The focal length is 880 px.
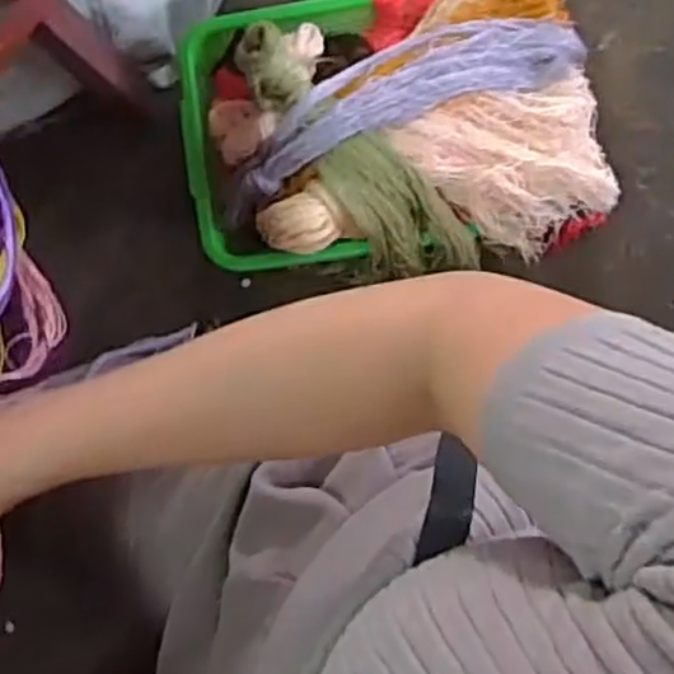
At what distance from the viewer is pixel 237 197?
1019 mm

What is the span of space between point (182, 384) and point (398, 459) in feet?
0.532

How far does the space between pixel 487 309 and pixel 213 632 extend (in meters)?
0.315

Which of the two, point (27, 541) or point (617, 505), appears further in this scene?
point (27, 541)

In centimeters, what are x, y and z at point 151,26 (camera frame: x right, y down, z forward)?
(-22.6, -38.0, 105.8)

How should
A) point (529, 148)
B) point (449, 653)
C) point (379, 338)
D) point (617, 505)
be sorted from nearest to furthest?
point (617, 505), point (449, 653), point (379, 338), point (529, 148)

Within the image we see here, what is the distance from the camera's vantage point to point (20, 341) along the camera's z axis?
0.589 m

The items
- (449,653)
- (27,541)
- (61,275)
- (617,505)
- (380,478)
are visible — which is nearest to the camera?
(617,505)

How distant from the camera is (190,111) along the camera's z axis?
1043 mm

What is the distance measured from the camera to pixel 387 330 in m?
0.420

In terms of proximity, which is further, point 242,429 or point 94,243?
point 94,243

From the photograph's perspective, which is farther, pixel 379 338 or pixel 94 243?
pixel 94 243

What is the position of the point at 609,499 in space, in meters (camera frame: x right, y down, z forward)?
(0.081, 0.048, 0.265)

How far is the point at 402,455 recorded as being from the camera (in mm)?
539

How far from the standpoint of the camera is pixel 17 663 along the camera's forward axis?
45.81 inches

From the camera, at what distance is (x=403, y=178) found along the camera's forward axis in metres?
0.952

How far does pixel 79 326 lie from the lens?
1.102 m

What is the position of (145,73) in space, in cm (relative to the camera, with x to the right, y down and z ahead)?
(-24.4, -33.6, 110.9)

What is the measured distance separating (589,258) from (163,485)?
67.1cm

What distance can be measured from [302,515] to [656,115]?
0.806 m

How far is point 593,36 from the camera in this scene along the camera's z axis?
113.6 centimetres

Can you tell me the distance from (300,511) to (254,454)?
0.106 metres

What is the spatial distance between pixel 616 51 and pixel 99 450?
94.5 centimetres
